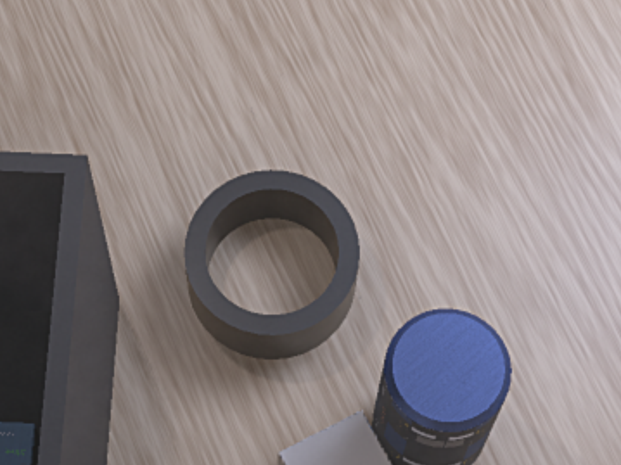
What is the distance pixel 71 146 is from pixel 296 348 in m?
0.190

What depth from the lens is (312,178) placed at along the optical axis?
1.129m

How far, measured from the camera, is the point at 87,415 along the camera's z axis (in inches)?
37.30

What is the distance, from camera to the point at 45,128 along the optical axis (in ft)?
3.727

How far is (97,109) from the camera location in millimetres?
1141

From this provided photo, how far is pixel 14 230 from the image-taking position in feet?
3.170

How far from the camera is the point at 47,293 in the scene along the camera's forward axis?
1060 millimetres

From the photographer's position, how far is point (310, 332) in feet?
3.469

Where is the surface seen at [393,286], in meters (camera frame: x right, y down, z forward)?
(0.049, 0.032, 1.106)

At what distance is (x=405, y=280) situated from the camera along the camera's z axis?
1107 millimetres

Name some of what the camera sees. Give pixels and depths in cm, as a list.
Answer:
- can [440,393]: 95.8 cm

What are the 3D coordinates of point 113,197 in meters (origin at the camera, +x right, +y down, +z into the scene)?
(-0.118, -0.021, 1.121)
